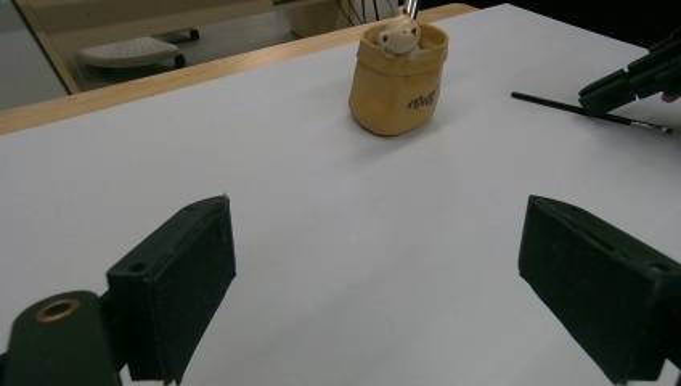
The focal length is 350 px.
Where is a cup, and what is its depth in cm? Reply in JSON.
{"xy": [397, 89], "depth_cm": 28.9}
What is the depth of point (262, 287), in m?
0.212
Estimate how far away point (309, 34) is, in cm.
199.7
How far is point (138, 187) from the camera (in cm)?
27.2
